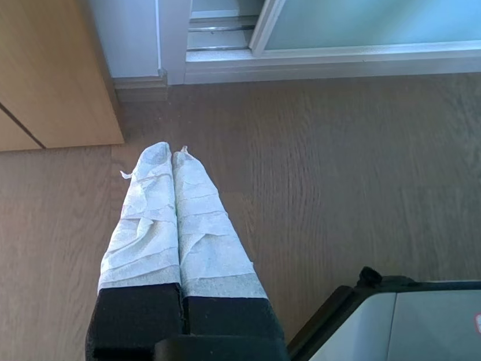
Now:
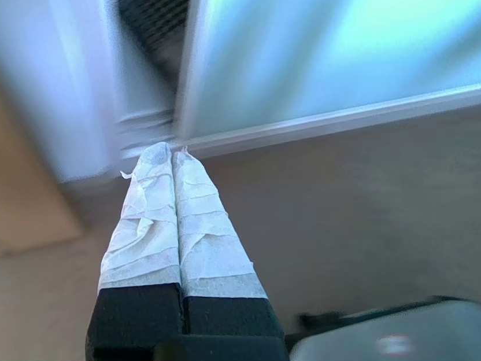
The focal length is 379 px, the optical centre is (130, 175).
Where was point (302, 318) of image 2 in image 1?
[366, 274]
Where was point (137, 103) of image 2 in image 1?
[216, 1]
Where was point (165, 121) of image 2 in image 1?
[244, 26]
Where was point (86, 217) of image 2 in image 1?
[130, 124]
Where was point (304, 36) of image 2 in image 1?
out of view
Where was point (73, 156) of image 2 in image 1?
[127, 44]
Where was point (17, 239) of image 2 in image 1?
[52, 132]
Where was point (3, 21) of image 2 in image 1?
out of view
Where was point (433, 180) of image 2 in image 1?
out of view
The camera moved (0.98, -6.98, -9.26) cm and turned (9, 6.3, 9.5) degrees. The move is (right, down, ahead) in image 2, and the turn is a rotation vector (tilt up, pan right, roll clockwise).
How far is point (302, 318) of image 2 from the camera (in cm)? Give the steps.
Match in image 1: (366, 274)
Lens distortion: small
Without the rotation = (366, 274) rotated by (-9, -6.3, -9.5) degrees = (338, 295)
Parallax in x = 338 − 302 = 36 px
Pixels from centre = 338 − 130 = 208 px
Depth = (focal length × move right − pixels from centre × move ahead) ÷ parallax = (379 × 0.98 − 208 × (-9.26)) ÷ 36 = (371.42 − (-1926.08)) ÷ 36 = 2297.5 ÷ 36 = 63.8 cm
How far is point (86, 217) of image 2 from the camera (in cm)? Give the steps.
Match in image 1: (130, 124)
Lens distortion: small
Without the rotation = (130, 124) rotated by (-9, -6.3, -9.5) degrees = (85, 188)
Parallax in y = 188 − 217 = -29 px
Pixels from centre = 188 − 175 = 13 px
Depth = (focal length × move down − pixels from centre × move ahead) ÷ parallax = (379 × (-6.98) − 13 × (-9.26)) ÷ (-29) = (-2645.42 − (-120.38)) ÷ (-29) = -2525.04 ÷ (-29) = 87.1 cm
